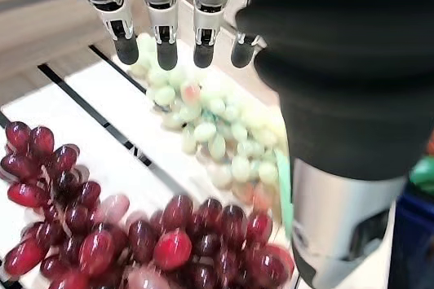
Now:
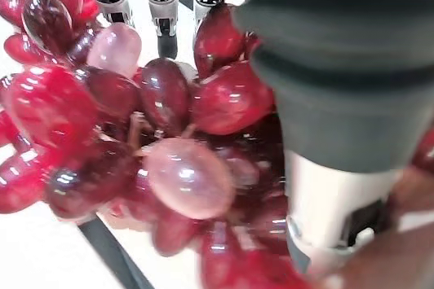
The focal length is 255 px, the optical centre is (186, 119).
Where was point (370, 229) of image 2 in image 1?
on the gripper
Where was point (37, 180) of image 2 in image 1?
out of view
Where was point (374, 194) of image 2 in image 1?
on the gripper
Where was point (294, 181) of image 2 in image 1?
on the gripper
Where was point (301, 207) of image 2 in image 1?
on the gripper
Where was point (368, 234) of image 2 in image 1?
on the gripper
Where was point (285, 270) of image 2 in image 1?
out of view
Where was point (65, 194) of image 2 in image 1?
out of view
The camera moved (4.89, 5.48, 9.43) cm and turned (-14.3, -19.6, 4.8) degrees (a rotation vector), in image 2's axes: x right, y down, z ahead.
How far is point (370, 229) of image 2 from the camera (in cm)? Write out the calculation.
Same point in image 1: it moves with the camera, so can't triangulate
Estimated depth ≈ 7.6 cm
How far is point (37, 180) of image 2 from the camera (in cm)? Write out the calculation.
Same point in image 1: out of view, so can't triangulate
Estimated depth ≈ 9.5 cm
